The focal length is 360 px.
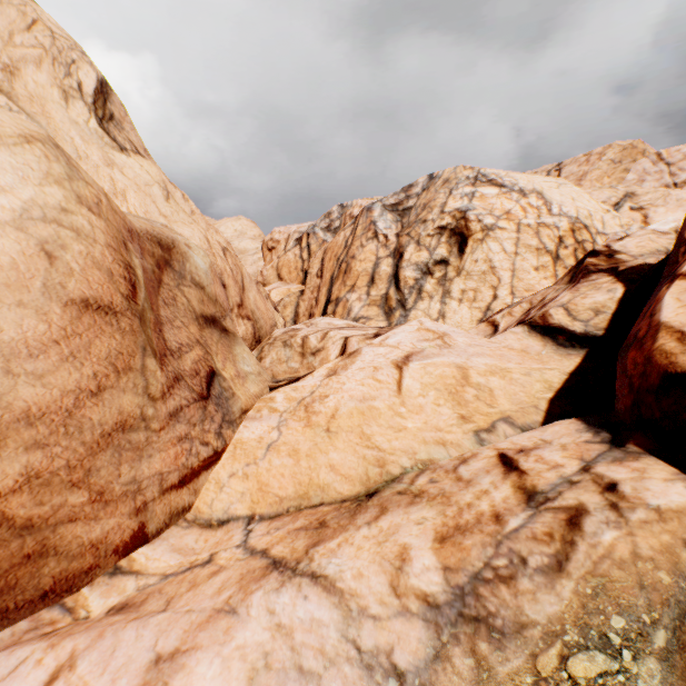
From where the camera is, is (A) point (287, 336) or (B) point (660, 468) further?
(A) point (287, 336)

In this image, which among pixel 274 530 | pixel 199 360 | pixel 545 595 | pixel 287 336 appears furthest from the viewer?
pixel 287 336

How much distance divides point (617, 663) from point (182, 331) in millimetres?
8206

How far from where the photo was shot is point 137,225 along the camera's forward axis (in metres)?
7.50

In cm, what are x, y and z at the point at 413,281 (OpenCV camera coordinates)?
(395, -347, 2019)

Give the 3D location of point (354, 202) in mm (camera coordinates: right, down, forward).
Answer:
(1187, -15293, 38878)

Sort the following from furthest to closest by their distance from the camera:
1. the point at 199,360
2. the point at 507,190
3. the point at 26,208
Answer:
the point at 507,190, the point at 199,360, the point at 26,208

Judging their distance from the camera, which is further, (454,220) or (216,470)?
(454,220)

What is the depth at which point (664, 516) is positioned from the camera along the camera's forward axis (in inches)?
145

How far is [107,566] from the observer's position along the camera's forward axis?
5905mm

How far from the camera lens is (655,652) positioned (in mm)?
3495

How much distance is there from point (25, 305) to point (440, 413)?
713cm

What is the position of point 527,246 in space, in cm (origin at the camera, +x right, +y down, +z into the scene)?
(937, -494, 1827)

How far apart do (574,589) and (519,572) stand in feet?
1.67

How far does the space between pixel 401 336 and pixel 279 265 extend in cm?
3455

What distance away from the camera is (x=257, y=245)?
49675 mm

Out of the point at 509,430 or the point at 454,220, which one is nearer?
the point at 509,430

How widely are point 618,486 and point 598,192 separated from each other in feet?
124

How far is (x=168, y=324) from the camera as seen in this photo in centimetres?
735

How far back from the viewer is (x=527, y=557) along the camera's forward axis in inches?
152

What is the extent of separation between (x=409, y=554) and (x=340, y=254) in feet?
80.4

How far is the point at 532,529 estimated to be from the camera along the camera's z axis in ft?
13.1

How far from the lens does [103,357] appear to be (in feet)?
17.4
